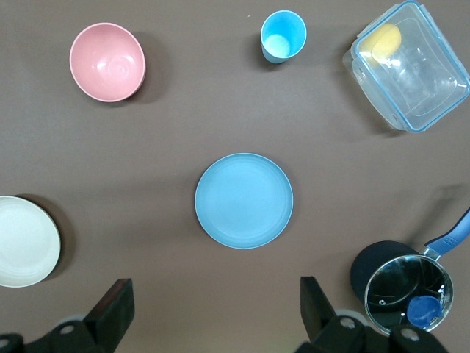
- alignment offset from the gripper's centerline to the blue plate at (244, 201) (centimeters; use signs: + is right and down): [+3.0, +4.0]
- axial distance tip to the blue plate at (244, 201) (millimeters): 428
